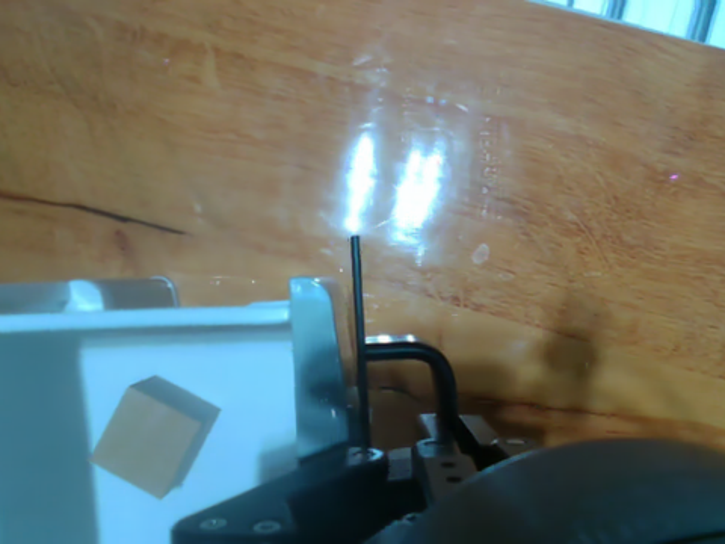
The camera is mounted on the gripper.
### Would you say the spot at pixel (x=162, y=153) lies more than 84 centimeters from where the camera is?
No

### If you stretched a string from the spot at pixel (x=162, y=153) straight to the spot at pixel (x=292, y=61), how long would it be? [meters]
Roughly 0.087 meters.

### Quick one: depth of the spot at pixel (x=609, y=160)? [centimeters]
It's about 36.7 centimeters away.

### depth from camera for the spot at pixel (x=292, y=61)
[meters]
Roughly 0.370 meters.

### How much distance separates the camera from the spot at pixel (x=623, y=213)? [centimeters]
I'd say 36.7 centimeters.

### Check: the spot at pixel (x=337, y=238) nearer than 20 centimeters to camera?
No

